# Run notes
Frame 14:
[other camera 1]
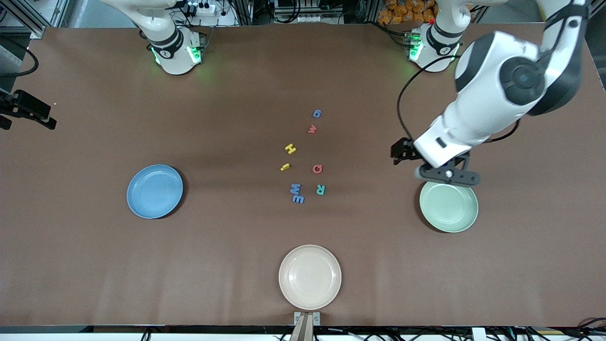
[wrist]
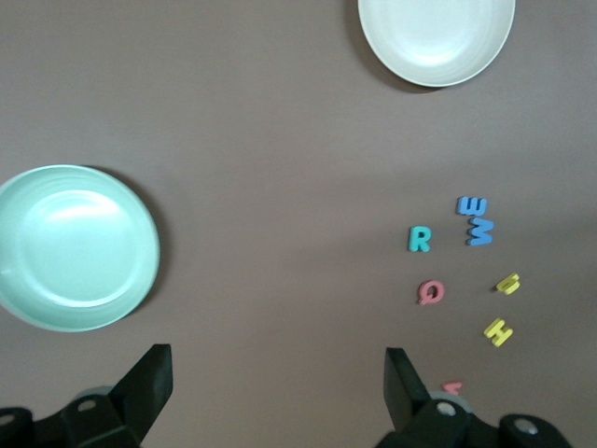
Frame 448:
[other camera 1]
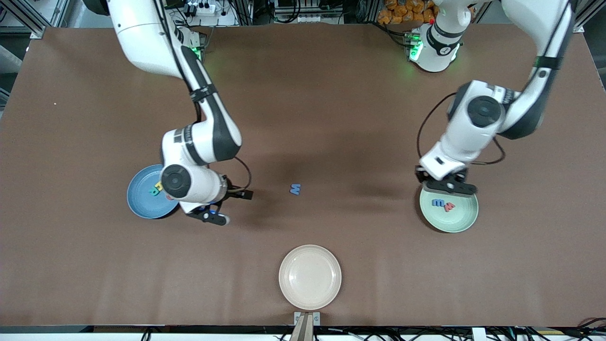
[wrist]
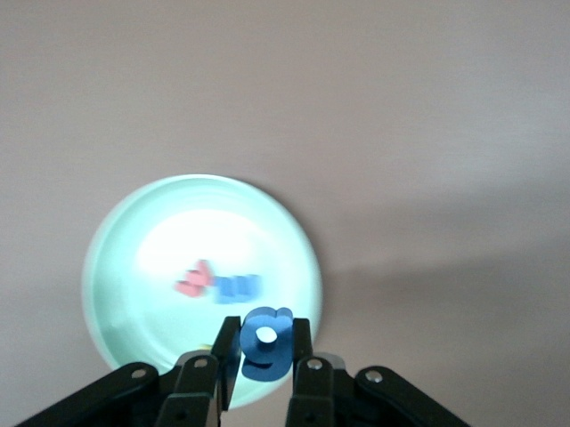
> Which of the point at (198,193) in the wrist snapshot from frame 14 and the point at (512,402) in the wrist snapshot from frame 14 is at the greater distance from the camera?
The point at (512,402) in the wrist snapshot from frame 14.
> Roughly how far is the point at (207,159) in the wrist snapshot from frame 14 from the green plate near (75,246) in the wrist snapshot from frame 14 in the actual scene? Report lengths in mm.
194 millimetres.
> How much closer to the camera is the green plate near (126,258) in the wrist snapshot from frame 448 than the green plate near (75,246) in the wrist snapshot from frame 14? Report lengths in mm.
129 millimetres.
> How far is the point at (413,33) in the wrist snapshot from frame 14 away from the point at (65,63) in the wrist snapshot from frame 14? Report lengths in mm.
420 millimetres.
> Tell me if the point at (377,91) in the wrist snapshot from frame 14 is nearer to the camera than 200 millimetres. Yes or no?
No.
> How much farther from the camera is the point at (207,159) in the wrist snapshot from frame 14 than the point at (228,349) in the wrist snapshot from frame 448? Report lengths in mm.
318 millimetres.
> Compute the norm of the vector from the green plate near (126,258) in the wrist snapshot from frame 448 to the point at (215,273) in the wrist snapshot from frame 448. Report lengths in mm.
83 millimetres.
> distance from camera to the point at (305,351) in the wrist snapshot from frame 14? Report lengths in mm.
500 millimetres.
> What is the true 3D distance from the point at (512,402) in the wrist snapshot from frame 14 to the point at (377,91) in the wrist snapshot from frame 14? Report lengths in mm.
508 millimetres.
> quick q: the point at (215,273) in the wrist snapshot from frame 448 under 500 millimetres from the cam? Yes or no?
Yes.
